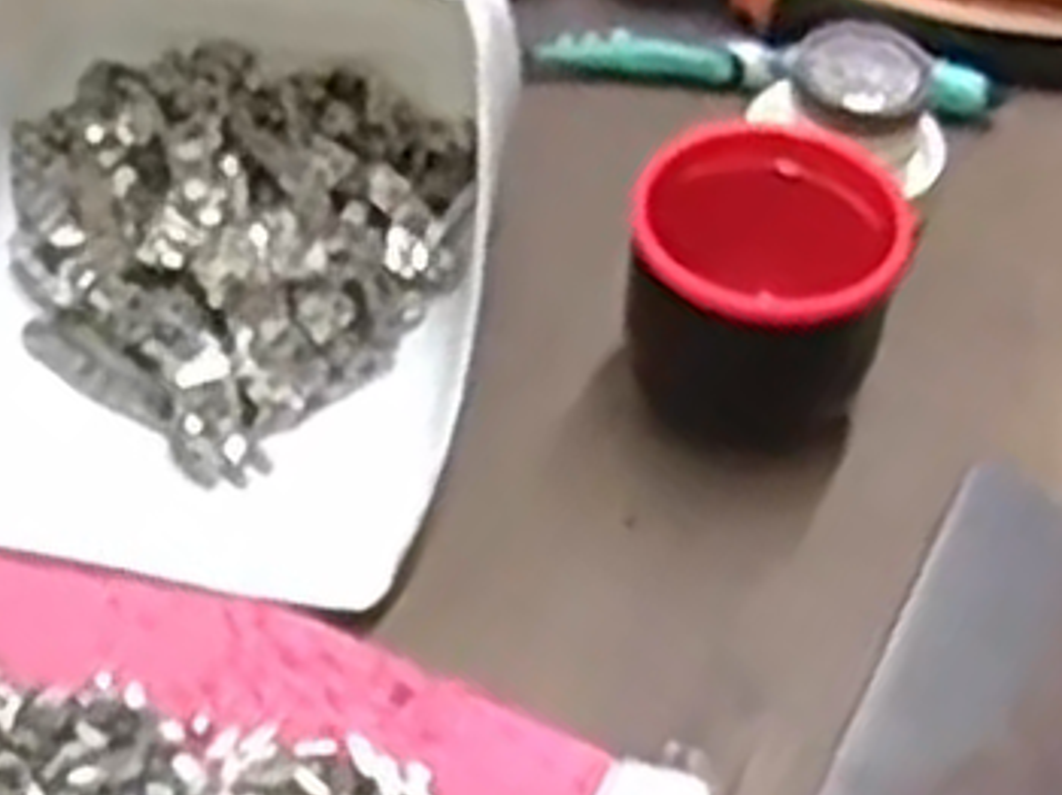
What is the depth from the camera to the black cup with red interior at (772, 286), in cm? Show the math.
Edge pixels: (770, 123), (770, 449)
Actual size across the line of sight ~ 8.2 cm
Size in the image = 449 - 123 = 326 px
Focal length ~ 2130 px
Distance = focal length * actual size / size in the image = 2130 * 8.2 / 326 = 53.6 cm
